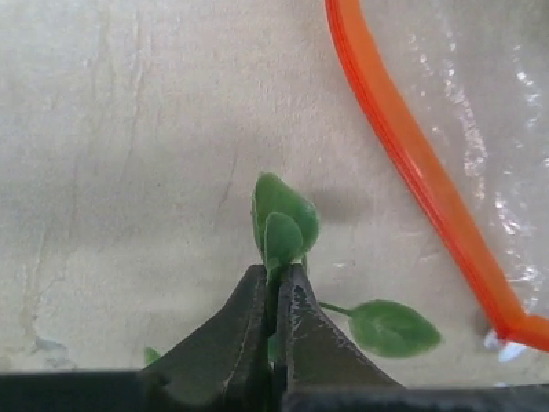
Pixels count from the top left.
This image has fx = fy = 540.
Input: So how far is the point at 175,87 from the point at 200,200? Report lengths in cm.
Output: Roughly 3.7 cm.
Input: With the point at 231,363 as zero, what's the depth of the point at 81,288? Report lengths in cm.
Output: Roughly 10.6 cm.
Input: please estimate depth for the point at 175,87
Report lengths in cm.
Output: Roughly 16.1 cm.
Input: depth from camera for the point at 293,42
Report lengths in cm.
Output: Roughly 15.7 cm.
